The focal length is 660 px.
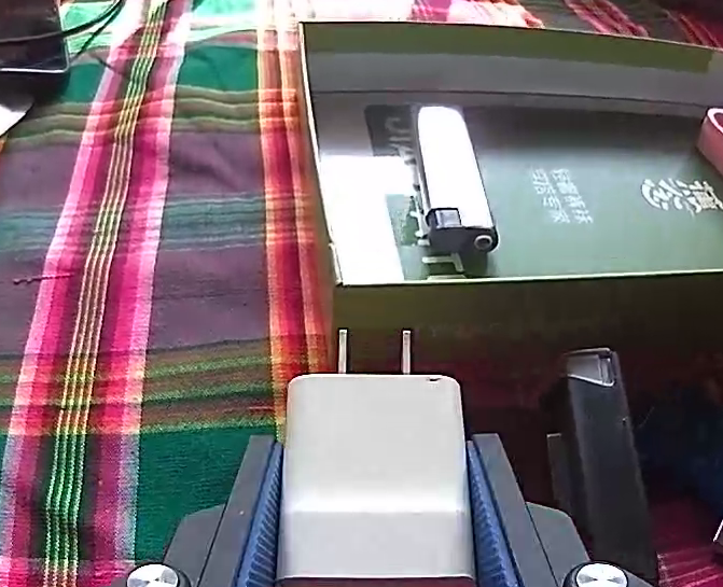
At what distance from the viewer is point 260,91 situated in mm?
278

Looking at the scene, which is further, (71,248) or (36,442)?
(71,248)

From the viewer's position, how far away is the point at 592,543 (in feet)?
0.435

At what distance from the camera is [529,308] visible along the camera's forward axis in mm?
172

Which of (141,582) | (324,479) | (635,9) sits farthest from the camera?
(635,9)

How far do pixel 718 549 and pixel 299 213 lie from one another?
0.559 feet

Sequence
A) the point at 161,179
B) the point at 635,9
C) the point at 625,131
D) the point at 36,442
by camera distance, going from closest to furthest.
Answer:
the point at 36,442 < the point at 161,179 < the point at 625,131 < the point at 635,9

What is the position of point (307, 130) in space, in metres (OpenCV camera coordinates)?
(-0.018, -0.053, 0.212)

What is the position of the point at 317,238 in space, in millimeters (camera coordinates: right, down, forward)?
(-14, -18, 213)

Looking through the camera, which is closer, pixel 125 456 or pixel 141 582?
pixel 141 582

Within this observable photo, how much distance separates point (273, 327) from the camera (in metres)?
0.195

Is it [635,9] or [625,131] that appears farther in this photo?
[635,9]

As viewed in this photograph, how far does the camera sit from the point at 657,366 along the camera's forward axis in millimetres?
195

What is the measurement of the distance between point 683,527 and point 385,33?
216 millimetres

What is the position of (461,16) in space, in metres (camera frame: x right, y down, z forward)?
(0.056, -0.154, 0.345)

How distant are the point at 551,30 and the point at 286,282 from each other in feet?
0.548

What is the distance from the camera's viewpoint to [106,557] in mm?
145

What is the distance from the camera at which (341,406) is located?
0.386 feet

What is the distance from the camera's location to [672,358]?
7.77 inches

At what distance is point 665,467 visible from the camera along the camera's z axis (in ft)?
0.562

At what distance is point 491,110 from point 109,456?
0.209m

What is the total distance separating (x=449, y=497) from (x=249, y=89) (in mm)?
221

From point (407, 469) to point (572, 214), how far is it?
158 mm
